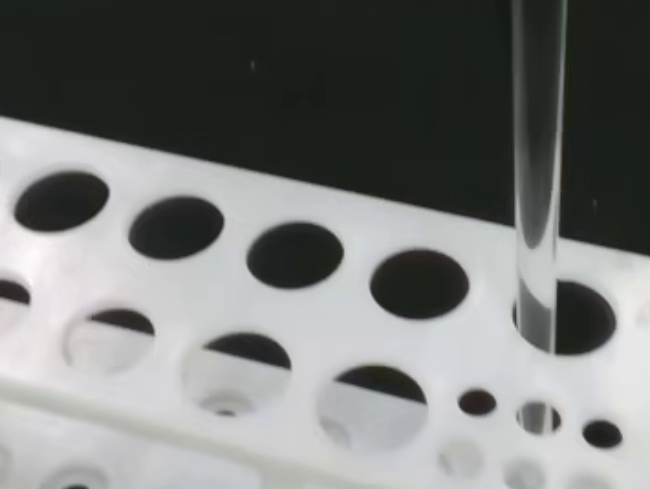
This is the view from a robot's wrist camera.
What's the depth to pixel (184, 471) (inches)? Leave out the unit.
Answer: 12.2
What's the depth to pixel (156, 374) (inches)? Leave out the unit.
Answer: 8.9
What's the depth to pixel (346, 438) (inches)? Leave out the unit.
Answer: 12.3
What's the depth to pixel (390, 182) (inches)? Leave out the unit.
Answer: 15.1
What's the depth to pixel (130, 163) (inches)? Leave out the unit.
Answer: 10.5
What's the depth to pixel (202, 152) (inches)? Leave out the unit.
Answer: 15.6
